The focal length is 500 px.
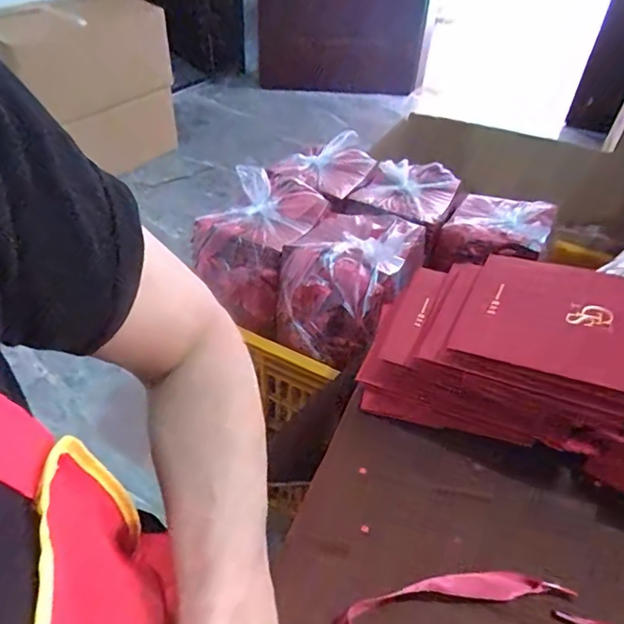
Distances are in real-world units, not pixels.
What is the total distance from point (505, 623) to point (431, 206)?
22.76 inches

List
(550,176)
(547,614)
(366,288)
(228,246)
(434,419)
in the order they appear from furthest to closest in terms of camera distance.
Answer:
(550,176), (228,246), (366,288), (434,419), (547,614)

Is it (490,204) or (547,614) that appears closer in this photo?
(547,614)

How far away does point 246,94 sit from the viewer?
2.500 m

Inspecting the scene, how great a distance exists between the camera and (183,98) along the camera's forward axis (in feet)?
7.291

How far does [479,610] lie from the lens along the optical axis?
12.15 inches

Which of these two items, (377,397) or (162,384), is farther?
(377,397)

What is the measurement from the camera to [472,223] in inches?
28.82

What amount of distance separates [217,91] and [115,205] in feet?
8.765

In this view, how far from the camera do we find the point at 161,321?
271mm

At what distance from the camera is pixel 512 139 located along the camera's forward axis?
1.198 metres

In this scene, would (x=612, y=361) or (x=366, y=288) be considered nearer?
(x=612, y=361)

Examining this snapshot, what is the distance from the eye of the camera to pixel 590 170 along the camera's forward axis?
3.906 feet

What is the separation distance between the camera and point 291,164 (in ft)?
2.776

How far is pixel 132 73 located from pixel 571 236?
58.59 inches

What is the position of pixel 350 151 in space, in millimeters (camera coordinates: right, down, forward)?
(66, -274, 855)

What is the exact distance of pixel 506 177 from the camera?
1.356 metres

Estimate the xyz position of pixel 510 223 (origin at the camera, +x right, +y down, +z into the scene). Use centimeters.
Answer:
(27.9, -12.4, 70.4)

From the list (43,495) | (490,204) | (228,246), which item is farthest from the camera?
(490,204)

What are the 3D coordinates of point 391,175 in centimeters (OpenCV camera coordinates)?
(12.9, -22.3, 81.6)

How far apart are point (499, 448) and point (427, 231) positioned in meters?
0.359

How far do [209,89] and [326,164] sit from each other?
206.6 cm

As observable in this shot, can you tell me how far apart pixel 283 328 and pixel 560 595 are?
1.317 ft
